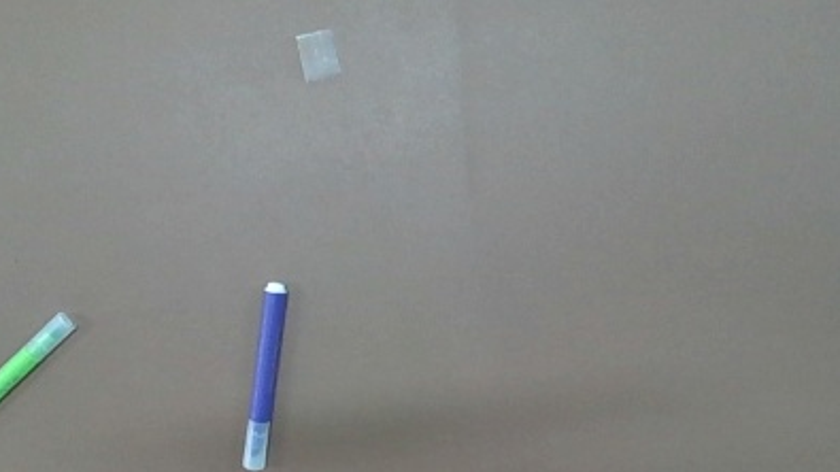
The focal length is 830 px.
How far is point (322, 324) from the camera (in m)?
0.558
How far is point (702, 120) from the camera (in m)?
0.524
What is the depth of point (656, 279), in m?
0.543
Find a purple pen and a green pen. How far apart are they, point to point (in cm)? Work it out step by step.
Purple pen: pixel (275, 294), depth ~ 55.1 cm
Green pen: pixel (28, 358), depth ~ 56.5 cm
Offset across the image ~ 17.6 cm
Depth offset = 56.5 - 55.1 = 1.4 cm
Straight-line distance = sqrt(offset across the image**2 + depth offset**2) = sqrt(17.6**2 + 1.4**2) = 17.7 cm
